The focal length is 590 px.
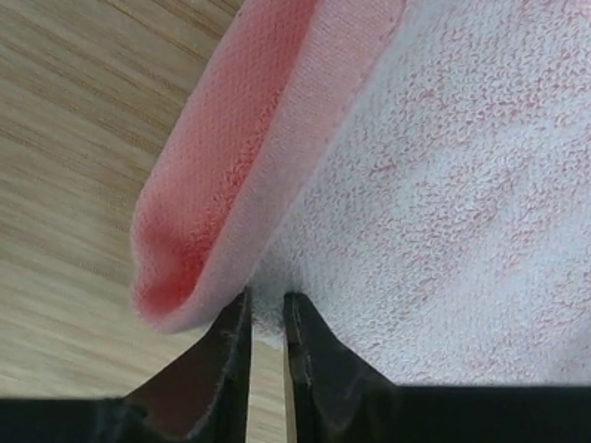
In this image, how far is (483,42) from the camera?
0.128 metres

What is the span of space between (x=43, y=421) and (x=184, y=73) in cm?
9.7

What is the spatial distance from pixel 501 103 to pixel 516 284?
0.056m

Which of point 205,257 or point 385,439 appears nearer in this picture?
point 385,439

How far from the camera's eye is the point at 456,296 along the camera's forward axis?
164 millimetres

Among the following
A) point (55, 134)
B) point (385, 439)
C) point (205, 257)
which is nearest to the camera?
point (385, 439)

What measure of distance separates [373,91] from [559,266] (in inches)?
3.12

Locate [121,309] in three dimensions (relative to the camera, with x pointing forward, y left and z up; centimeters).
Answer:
(14.6, 4.4, -2.2)

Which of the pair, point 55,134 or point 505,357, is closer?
point 55,134

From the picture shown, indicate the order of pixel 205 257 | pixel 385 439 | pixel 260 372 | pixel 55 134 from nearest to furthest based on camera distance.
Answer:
pixel 385 439, pixel 55 134, pixel 205 257, pixel 260 372

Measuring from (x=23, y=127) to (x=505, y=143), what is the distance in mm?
109

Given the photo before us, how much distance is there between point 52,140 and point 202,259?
4.4 centimetres

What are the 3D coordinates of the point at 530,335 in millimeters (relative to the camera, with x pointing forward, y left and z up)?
(178, -72, -35)

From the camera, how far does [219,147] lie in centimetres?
13.0

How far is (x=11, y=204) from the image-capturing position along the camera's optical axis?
0.415ft

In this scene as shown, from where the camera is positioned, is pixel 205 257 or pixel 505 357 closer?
pixel 205 257

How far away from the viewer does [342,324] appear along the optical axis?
0.534 ft

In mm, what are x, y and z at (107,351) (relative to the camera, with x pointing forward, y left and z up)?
(152, 50, -34)

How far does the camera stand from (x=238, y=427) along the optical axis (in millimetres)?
98

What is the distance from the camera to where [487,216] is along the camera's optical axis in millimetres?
152

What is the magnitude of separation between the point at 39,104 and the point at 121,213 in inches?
1.16

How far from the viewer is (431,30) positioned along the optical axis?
0.411 feet

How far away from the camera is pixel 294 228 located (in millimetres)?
144
